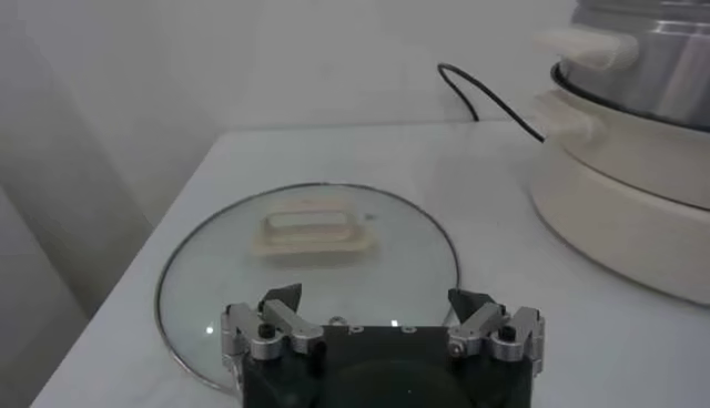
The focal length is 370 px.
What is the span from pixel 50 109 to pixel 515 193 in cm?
71.1

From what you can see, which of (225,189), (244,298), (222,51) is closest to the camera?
(244,298)

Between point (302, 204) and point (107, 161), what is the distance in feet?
1.643

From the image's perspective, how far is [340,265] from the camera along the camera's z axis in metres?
0.347

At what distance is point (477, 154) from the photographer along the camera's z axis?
0.543 meters

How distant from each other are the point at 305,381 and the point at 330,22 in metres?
0.534

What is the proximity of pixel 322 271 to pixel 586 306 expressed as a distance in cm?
22.9

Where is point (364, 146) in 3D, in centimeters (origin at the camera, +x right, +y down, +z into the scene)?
(1.4, -9.8, 56.8)

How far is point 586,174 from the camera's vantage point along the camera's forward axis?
32.2 centimetres

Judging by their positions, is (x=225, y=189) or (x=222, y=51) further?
(x=222, y=51)

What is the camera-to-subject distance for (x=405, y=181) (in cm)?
48.2

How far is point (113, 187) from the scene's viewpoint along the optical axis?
66.1 centimetres

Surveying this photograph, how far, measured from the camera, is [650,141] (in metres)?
0.268

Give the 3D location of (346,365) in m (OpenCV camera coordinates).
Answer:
(-0.003, 0.059, 0.140)

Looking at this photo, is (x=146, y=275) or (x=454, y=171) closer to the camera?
(x=146, y=275)

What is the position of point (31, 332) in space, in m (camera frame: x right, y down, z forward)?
(-0.490, 0.184, 0.549)

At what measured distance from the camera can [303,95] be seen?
0.598 meters

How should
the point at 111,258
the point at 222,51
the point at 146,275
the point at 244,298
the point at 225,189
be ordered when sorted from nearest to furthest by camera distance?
the point at 244,298
the point at 146,275
the point at 225,189
the point at 222,51
the point at 111,258

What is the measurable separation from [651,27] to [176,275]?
1.402 ft

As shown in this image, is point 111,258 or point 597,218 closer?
point 597,218

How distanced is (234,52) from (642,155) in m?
0.529

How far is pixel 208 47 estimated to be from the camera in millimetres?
547

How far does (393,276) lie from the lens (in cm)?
33.6
